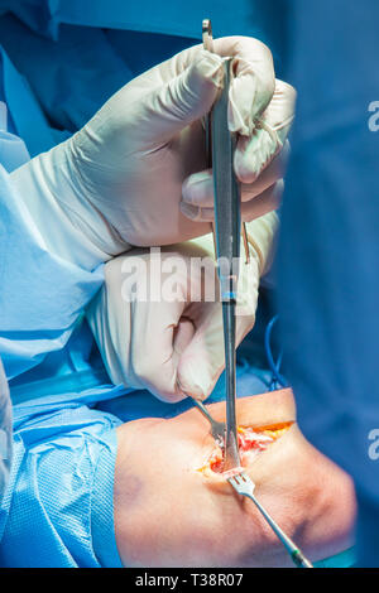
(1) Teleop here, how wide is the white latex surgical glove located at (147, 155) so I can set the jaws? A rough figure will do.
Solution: 11 centimeters
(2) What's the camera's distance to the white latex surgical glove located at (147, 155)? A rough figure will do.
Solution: 50 centimeters
